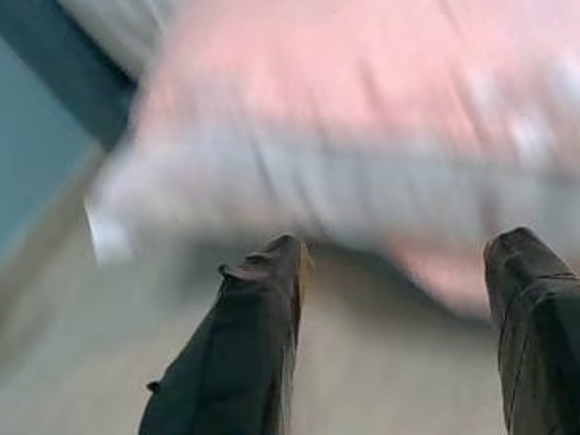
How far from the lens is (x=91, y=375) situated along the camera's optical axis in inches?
34.26

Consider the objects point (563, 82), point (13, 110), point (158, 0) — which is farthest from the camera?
point (13, 110)

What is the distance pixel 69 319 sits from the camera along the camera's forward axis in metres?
0.92

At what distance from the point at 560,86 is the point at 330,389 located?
59.8cm

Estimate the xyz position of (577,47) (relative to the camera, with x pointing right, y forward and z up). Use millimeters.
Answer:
(86, 185, 51)

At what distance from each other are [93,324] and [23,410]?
138mm

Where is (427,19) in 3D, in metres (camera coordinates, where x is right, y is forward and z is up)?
(0.046, 0.209, 0.066)

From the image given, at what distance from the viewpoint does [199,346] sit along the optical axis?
77mm

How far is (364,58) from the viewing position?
221 mm

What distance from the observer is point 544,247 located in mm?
97

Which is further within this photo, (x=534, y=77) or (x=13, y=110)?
(x=13, y=110)

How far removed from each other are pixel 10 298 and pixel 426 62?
0.84m

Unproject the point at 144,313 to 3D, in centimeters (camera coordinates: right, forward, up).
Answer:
(-19.5, 88.6, -12.7)

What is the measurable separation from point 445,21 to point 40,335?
0.85m

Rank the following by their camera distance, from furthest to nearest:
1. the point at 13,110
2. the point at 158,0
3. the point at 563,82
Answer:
the point at 13,110 → the point at 158,0 → the point at 563,82

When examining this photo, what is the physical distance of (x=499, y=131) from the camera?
7.86 inches

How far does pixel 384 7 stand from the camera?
218mm

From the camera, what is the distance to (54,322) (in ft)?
3.04

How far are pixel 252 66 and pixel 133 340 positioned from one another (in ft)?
2.27

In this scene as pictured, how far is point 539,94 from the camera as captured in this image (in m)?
0.19

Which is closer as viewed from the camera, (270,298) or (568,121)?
(270,298)

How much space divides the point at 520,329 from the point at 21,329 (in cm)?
95.5
